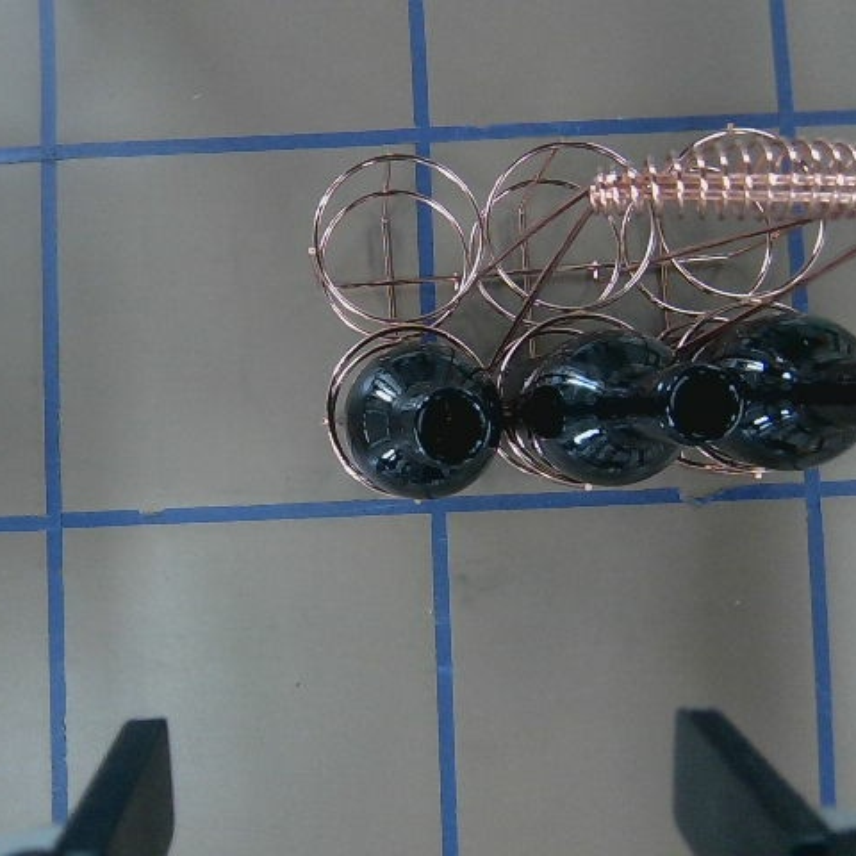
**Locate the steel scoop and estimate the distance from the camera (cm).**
not in the image

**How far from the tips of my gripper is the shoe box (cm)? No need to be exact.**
shoe box not found

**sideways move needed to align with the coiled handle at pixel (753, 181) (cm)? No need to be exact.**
9 cm right

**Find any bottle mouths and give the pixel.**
(452, 423)

